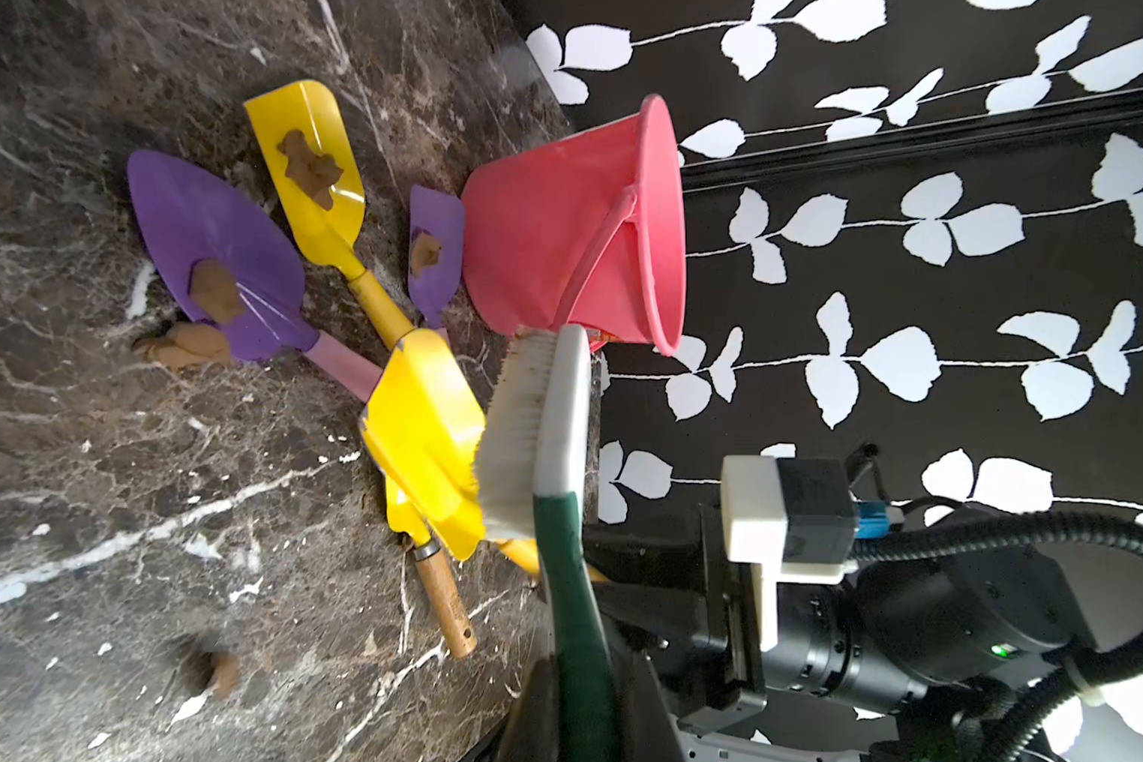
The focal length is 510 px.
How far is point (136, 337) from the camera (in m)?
0.220
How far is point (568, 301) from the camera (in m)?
0.400
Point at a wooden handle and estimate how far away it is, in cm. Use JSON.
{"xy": [437, 580], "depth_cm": 37.9}
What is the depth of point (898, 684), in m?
0.254
